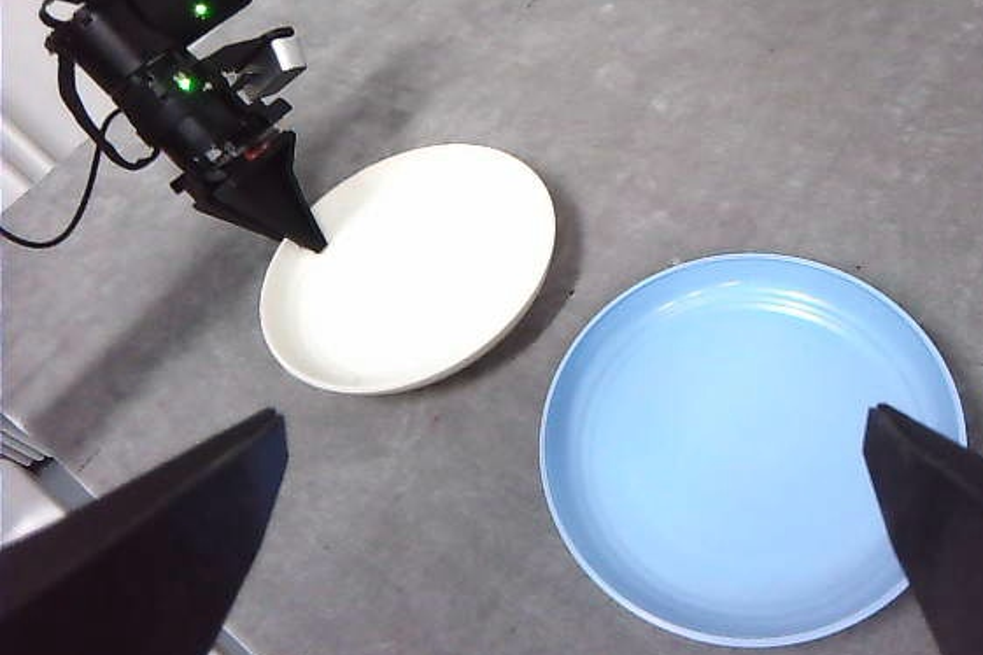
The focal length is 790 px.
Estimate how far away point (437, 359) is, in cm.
46.8
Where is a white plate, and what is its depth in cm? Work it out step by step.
Pixel: (430, 267)
Edge pixels: (266, 341), (550, 199)
Size in pixels = √((550 − 266)² + (341 − 199)²) = 318 px
Real size ≈ 19.6 cm
Distance = focal length × real size / size in pixels = 790 × 19.6 / 318 = 48.7 cm
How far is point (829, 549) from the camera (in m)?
0.356
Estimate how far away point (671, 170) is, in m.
0.528
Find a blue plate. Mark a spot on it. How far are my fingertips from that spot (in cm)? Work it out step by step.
Where the fingertips would meet: pixel (581, 432), depth ≈ 12.3 cm
Blue plate: pixel (710, 498), depth ≈ 38.1 cm
Ahead = object depth − fingertip depth = 38.1 − 12.3 = 25.8 cm
Right of the fingertips ≈ 6.4 cm
Down from the fingertips ≈ 9.3 cm
Total distance = √(ahead² + right² + down²) = √(25.8² + 6.4² + 9.3²) = 28.2 cm
